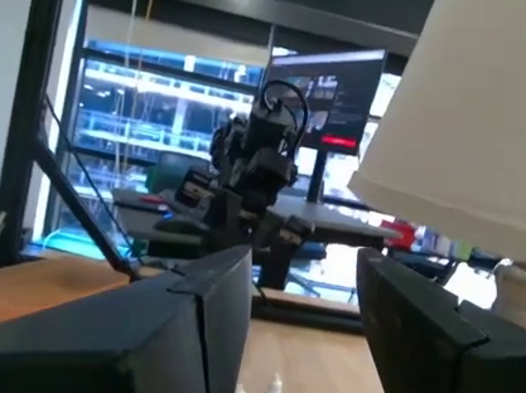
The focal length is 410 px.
(1) On which side, left or right, of the fingers is the lamp?
Solution: Right
(2) Robot self-check: advance 1.5 inches in gripper direction; still short of the lamp? (Y/N)
Solution: Y
